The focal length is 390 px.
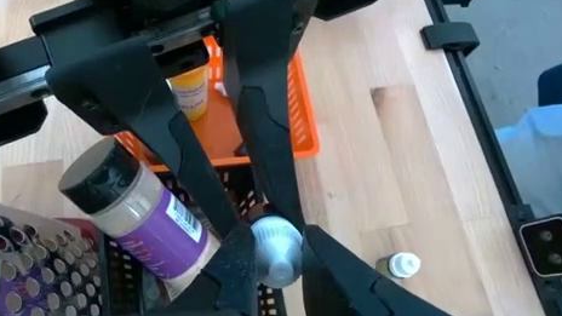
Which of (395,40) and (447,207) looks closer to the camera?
(447,207)

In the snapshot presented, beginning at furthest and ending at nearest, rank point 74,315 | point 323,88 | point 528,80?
point 528,80, point 323,88, point 74,315

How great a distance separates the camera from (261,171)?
12.4 centimetres

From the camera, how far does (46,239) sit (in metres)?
0.198

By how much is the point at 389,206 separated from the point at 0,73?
300 mm

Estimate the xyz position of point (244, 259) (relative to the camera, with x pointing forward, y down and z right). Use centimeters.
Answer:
(8.1, 2.1, -0.8)

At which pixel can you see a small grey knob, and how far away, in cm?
(275, 247), 9.5 cm

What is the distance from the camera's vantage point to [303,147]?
0.992 feet

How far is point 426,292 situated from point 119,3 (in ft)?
1.009

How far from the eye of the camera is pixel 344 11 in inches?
6.85

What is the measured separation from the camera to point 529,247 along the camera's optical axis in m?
0.339

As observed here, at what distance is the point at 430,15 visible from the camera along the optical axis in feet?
1.430

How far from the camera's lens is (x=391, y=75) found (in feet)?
1.306

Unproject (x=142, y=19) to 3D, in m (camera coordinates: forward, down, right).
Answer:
(0.125, -0.045, -0.045)

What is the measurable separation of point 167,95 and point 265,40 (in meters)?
0.033

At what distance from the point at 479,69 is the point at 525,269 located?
135.7 cm

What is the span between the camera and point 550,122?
2.325ft

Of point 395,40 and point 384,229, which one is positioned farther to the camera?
point 395,40
